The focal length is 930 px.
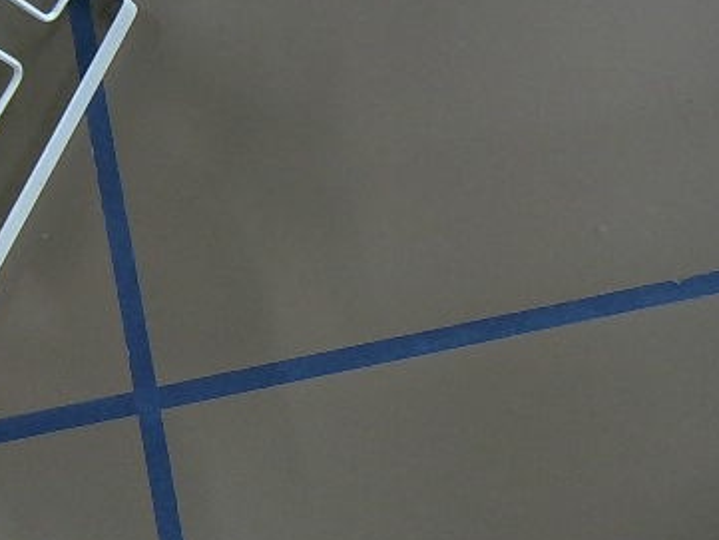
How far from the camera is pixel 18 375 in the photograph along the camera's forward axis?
0.410 m

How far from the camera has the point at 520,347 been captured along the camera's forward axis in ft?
1.304

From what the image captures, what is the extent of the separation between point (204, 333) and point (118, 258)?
5.0 centimetres

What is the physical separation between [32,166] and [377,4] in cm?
16.7

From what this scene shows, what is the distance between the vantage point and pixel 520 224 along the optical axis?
40.1cm

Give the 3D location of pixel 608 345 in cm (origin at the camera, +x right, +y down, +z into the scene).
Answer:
(10.7, 3.3, 39.5)

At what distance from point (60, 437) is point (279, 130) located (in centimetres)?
16.1

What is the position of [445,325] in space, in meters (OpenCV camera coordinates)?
(0.037, 0.024, 0.400)

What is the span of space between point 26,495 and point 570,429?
9.14 inches

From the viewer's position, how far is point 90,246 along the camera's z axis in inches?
16.21

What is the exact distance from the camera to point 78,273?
1.349 feet

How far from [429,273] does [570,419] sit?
0.285 feet

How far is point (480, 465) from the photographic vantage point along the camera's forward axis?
1.297 feet

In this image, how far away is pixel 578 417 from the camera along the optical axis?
394 millimetres

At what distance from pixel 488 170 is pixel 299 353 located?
0.115 m

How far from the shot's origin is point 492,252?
1.316ft

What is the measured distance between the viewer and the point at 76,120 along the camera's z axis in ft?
1.363

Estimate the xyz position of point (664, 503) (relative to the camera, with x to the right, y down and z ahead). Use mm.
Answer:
(129, 99, 389)
